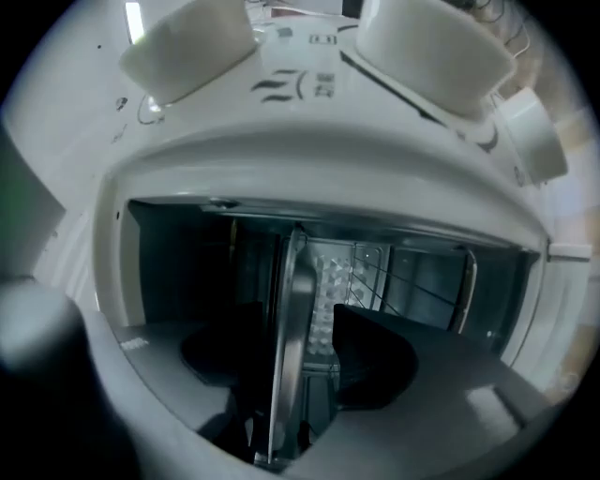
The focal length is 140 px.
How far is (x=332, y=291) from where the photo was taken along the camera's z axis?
0.855 ft

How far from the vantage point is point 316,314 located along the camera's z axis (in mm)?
263

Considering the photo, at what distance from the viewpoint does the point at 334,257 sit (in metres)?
0.261

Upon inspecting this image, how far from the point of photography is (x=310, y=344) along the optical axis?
26.4 cm

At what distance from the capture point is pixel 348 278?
259 mm
